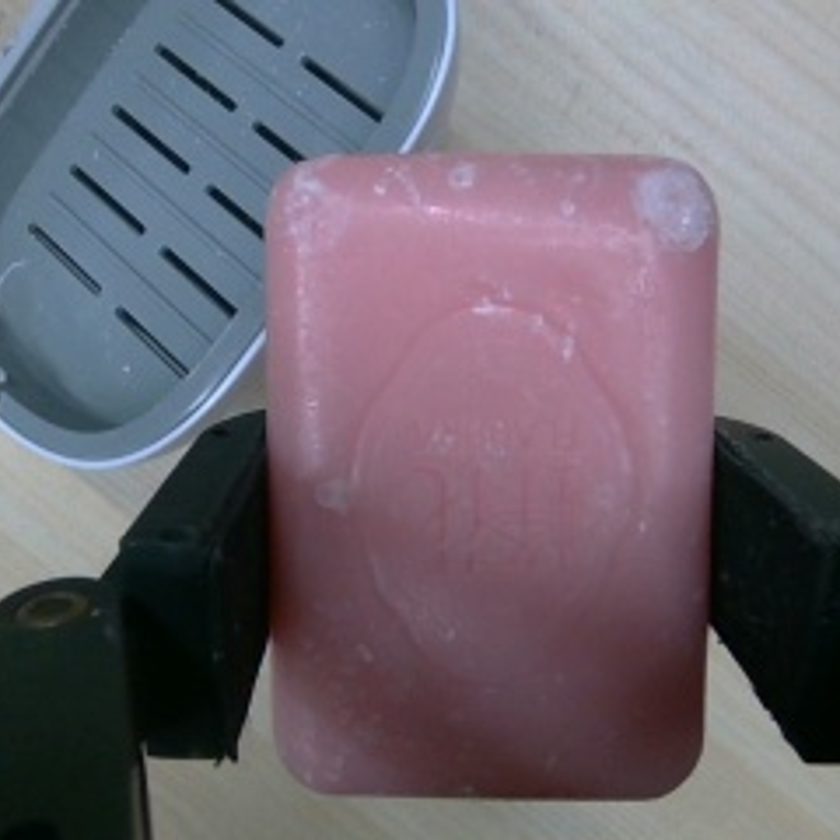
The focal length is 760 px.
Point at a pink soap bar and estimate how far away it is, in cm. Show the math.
Pixel: (491, 285)
Endpoints: (491, 159), (491, 796)
Apparent size = 796 - 159 = 637 px
True size ≈ 7.2 cm
Depth = focal length · true size / apparent size = 760 · 7.2 / 637 = 8.6 cm
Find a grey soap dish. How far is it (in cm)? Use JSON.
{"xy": [85, 131], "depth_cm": 16.8}
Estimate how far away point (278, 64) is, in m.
0.161
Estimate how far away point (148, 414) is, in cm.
14.5
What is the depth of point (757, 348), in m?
0.194
